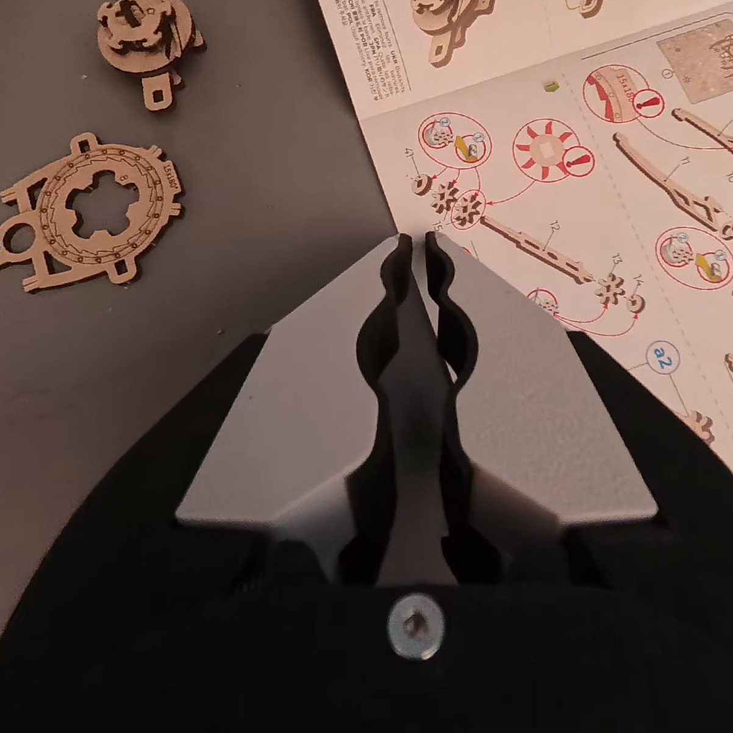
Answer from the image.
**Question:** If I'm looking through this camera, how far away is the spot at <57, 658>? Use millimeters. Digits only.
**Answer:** 62

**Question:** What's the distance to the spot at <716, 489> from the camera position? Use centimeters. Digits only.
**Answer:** 6.6

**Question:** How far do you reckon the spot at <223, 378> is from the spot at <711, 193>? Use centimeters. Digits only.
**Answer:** 15.4

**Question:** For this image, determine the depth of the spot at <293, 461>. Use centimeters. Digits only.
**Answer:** 7.6

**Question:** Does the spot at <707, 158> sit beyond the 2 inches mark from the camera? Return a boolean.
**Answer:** true

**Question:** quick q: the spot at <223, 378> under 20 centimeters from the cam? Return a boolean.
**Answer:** true

